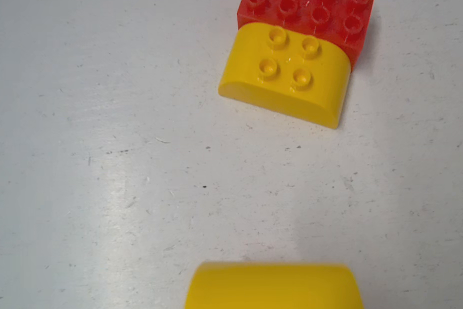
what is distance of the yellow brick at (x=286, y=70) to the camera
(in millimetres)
159 millimetres
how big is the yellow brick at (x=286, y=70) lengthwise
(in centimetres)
5.9 centimetres
